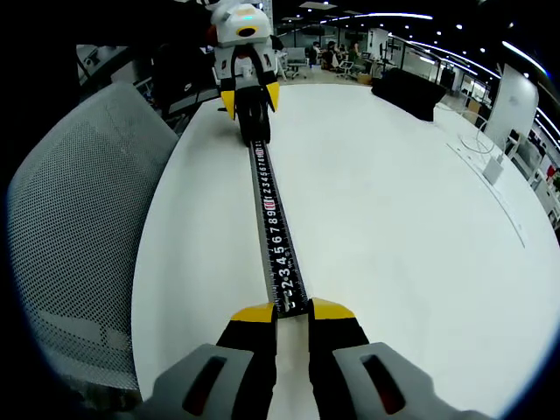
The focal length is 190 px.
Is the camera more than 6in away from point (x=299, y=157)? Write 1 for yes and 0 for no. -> 1
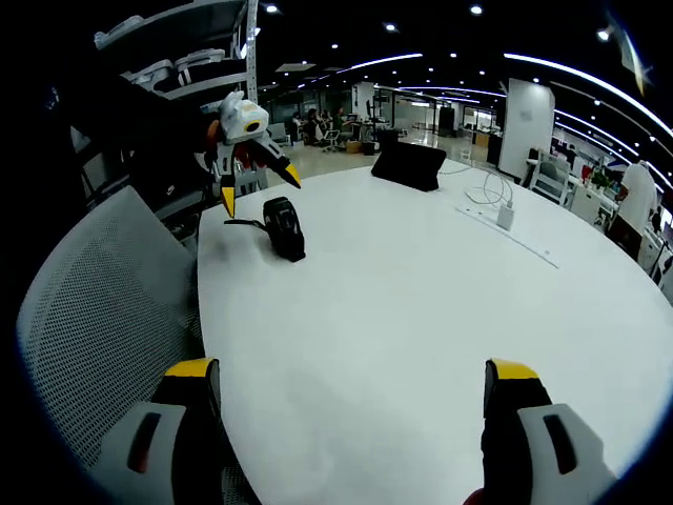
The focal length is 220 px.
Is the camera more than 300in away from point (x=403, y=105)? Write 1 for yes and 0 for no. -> 0
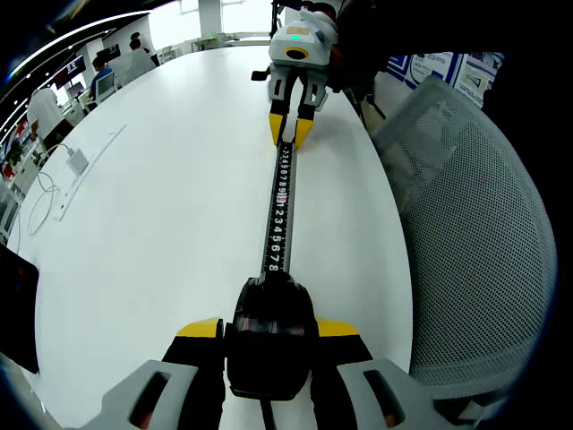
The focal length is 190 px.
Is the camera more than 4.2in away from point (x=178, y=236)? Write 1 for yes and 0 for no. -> 1
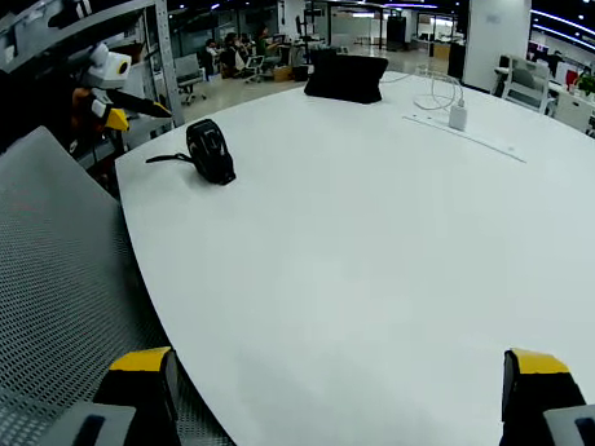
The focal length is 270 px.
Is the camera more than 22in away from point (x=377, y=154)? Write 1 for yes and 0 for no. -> 0
